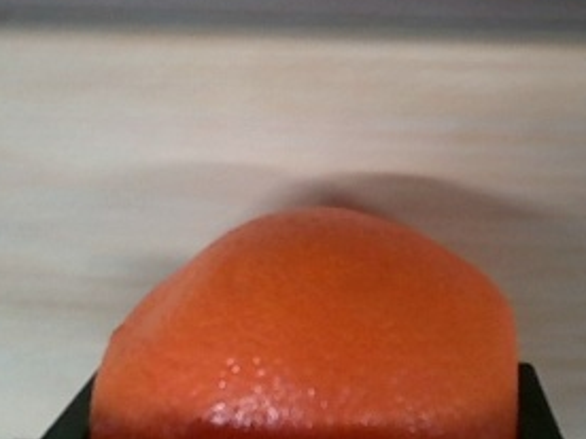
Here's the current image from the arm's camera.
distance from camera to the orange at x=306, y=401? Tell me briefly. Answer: Its depth is about 0.119 m.
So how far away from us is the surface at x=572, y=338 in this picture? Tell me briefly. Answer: Roughly 0.176 m from the viewpoint.
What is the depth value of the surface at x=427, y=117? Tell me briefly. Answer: Around 0.160 m.
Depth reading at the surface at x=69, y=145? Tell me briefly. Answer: The surface at x=69, y=145 sits about 0.179 m away.
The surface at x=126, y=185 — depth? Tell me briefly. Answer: Around 0.181 m.
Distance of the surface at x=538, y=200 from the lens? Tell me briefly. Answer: 0.163 m.
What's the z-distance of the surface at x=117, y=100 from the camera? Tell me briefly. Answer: Its depth is about 0.172 m.
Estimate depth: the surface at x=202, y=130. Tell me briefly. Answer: About 0.171 m.
